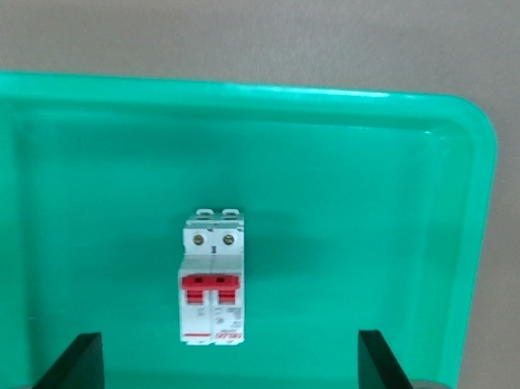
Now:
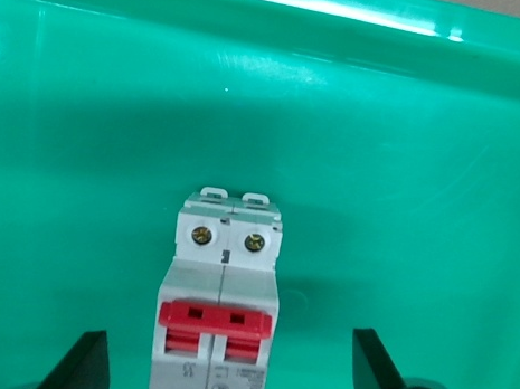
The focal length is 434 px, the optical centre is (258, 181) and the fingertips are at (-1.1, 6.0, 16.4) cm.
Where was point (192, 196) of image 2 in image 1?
[191, 216]
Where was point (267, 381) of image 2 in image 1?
[246, 313]
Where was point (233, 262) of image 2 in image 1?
[218, 252]
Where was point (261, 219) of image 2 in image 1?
[231, 225]
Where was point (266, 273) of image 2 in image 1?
[237, 255]
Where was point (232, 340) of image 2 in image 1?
[220, 292]
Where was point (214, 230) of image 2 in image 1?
[205, 236]
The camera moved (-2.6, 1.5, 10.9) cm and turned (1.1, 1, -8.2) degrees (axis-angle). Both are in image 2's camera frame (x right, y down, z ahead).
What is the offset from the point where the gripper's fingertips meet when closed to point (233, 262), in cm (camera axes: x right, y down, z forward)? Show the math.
Same point in image 1: (218, 252)
Lens distortion: small
Corrected for the turn = (218, 252) rotated by (-1.1, -1, 8.2) degrees = (200, 254)
Disparity in x = 200 - 233 = -33 px
Pixels from centre = 200 - 258 = -58 px
Depth = (focal length * move right - pixels from centre * move ahead) / disparity = (434 * (-2.6) - (-58) * 10.9) / (-33) = (-1128.4 - (-632.2)) / (-33) = -496.2 / (-33) = 15.0 cm
Right of the camera = (x - centre x) * depth / focal length = (233 - 258) * 15.0 / 434 = -0.9 cm
Down from the camera = (y - centre y) * depth / focal length = (262 - 181) * 15.0 / 434 = 2.8 cm
Offset = (right, down, depth) - fingertips = (-0.9, 2.8, 15.0) - (-1.1, 6.0, 16.4) = (0.2, -3.2, -1.4) cm
Is that point where the fingertips would close? no
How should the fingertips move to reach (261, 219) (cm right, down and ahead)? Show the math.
Same point in image 1: (231, 225)
Lens distortion: small
Corrected for the turn = (231, 225) rotated by (-1.1, -1, 8.2) degrees = (217, 229)
Disparity in x = 217 - 261 = -44 px
Pixels from centre = 217 - 258 = -41 px
Depth = (focal length * move right - pixels from centre * move ahead) / disparity = (434 * (-2.6) - (-41) * 10.9) / (-44) = (-1128.4 - (-446.9)) / (-44) = -681.5 / (-44) = 15.5 cm
Right of the camera = (x - centre x) * depth / focal length = (261 - 258) * 15.5 / 434 = 0.1 cm
Down from the camera = (y - centre y) * depth / focal length = (219 - 181) * 15.5 / 434 = 1.4 cm
Offset = (right, down, depth) - fingertips = (0.1, 1.4, 15.5) - (-1.1, 6.0, 16.4) = (1.2, -4.6, -0.9) cm
Is that point where the fingertips would close? no
